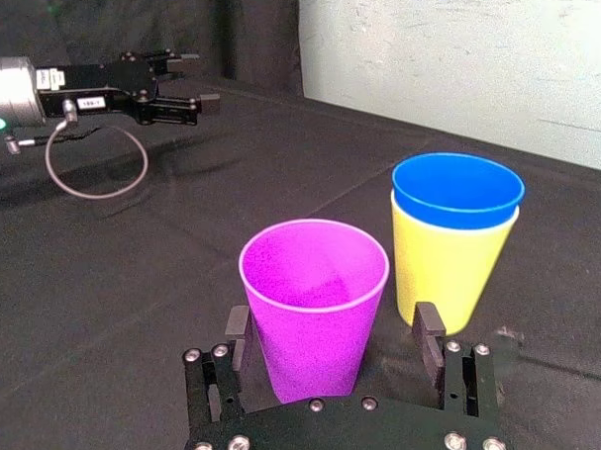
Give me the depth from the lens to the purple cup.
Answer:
14 centimeters.
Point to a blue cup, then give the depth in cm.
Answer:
456,188, 23 centimeters
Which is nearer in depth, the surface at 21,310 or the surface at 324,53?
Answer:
The surface at 21,310.
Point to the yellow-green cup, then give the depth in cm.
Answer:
447,268, 19 centimeters
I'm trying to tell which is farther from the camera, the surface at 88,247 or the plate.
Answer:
I don't see a plate.
